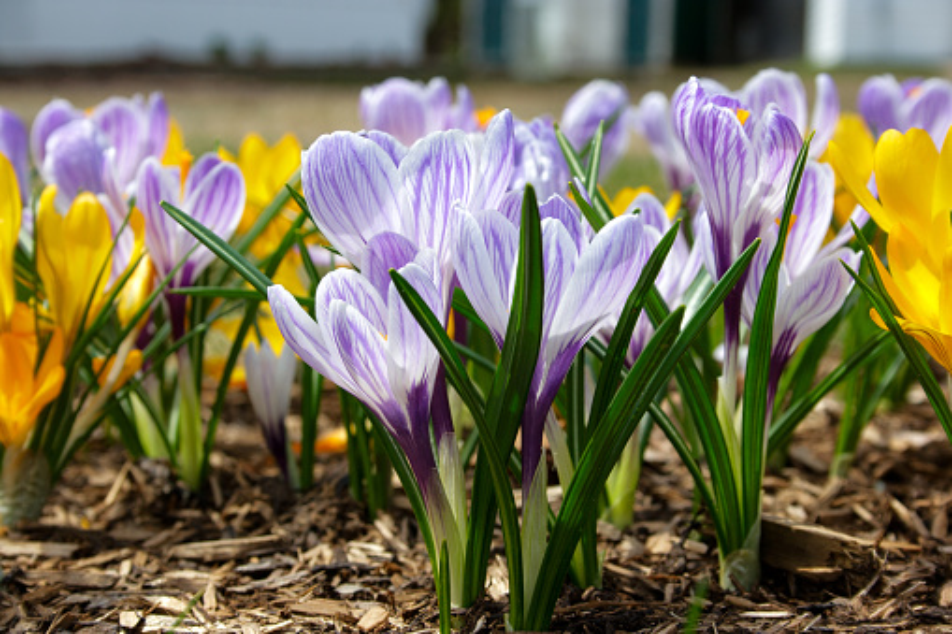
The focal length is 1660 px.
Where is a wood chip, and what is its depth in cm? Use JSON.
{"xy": [812, 547], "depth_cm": 51.1}
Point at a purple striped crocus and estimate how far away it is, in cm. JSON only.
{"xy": [388, 367], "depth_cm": 42.2}
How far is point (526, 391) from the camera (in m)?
0.43
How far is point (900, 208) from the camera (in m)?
0.46
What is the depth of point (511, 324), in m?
0.42
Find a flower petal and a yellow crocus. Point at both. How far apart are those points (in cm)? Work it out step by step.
Flower petal: pixel (350, 191), depth ≈ 42.9 cm
Yellow crocus: pixel (73, 259), depth ≈ 53.9 cm
Difference across the image ≈ 9.9 cm
Depth difference = 53.9 − 42.9 = 11.0 cm
Total distance = √(difference across the image² + depth difference²) = √(9.9² + 11.0²) = 14.8 cm
